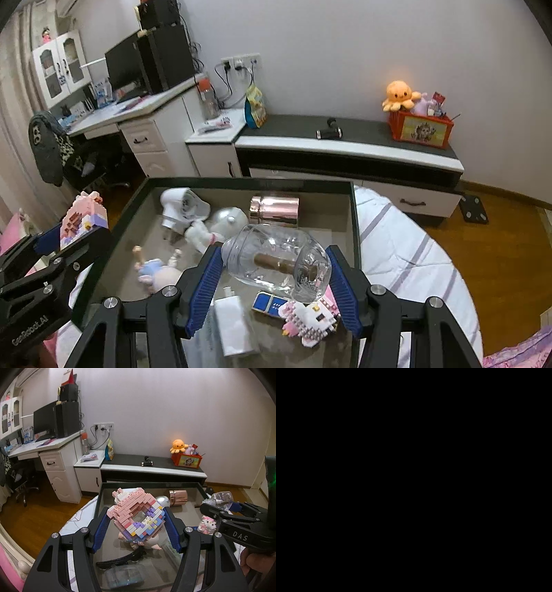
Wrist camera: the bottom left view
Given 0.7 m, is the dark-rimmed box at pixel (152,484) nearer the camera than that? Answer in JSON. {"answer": true}
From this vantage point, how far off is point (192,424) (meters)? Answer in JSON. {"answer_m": 1.029}
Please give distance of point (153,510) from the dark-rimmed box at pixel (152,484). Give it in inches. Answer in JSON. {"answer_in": 6.9}
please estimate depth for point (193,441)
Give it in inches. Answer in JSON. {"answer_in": 45.4}
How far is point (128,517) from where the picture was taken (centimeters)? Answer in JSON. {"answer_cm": 9.4}
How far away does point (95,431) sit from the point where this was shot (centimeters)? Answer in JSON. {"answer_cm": 109.3}
